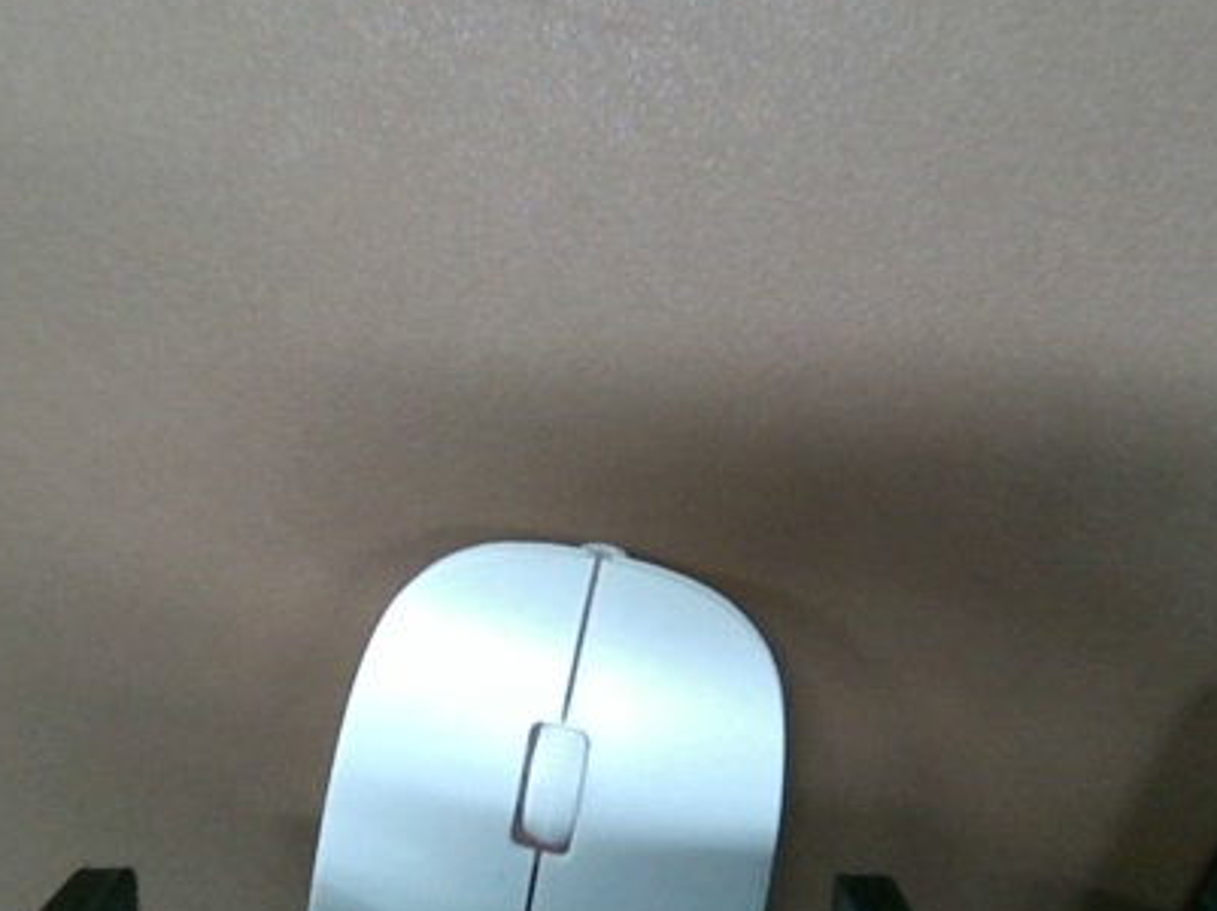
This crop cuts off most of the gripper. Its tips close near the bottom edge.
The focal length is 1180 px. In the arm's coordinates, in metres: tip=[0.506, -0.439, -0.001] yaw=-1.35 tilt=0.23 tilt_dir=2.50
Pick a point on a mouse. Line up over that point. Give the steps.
Mouse: at (544, 857)
Spot straight below the gripper: (488, 901)
Error right in the image ≈ 0.010 m
Error up in the image ≈ 0.014 m
Image right, in the arm's axes = (cos(yaw), sin(yaw)) = (cos(-1.35), sin(-1.35)) = (0.219, -0.976)
Image up, in the arm's axes = (-sin(yaw), cos(yaw)) = (0.976, 0.219)
Move = error right × image right + error up × image up = 0.010 × (0.219, -0.976) + 0.014 × (0.976, 0.219) = (0.016, -0.007) m
Target = tip + move = (0.506, -0.439) + (0.016, -0.007) = (0.522, -0.446) m
Length of the move = √(0.016² + (-0.007)²) = 0.017 m
Lined up before moving (within 0.02 m)? 0.017 < 0.02, so yes
